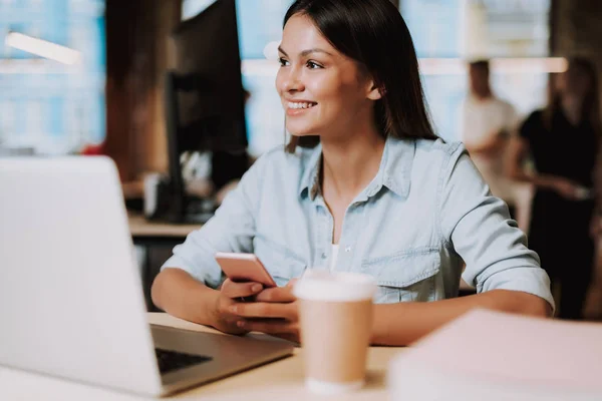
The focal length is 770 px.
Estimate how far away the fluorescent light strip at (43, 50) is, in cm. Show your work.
Edge pixels: (5, 36), (81, 60)
True span ≈ 24.1 cm
Span in pixels = √((81 - 5)² + (60 - 36)²) = 80 px
Distance = focal length · true span / span in pixels = 770 · 24.1 / 80 = 232.0 cm
